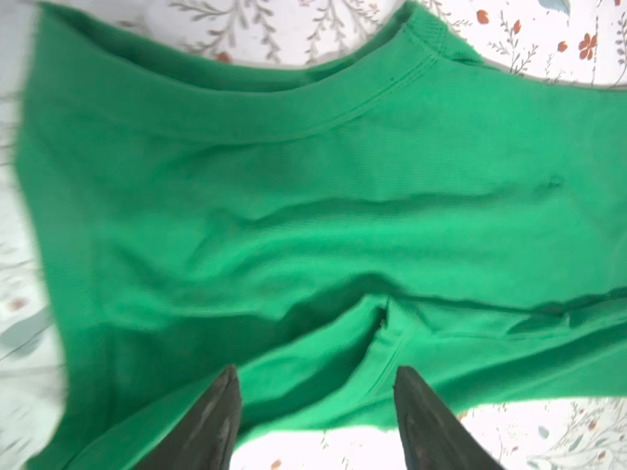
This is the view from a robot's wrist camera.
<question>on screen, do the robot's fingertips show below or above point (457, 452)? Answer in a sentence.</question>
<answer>In the picture, the robot's fingertips are above point (457, 452).</answer>
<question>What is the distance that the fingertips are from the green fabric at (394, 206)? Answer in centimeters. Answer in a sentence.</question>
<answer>Right now, the green fabric is 11.0 centimetres from the gripper tips.</answer>
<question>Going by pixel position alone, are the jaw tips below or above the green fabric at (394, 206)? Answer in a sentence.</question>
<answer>In the image, the jaw tips are below the green fabric at (394, 206).</answer>
